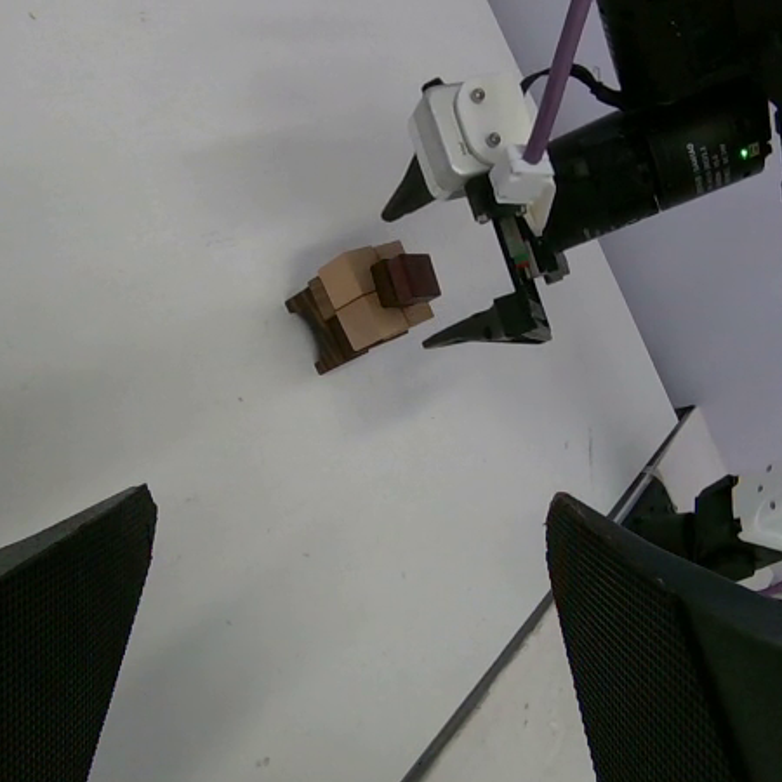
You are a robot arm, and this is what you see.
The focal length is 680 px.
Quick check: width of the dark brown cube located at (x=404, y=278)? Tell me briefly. 1.6 inches or so.
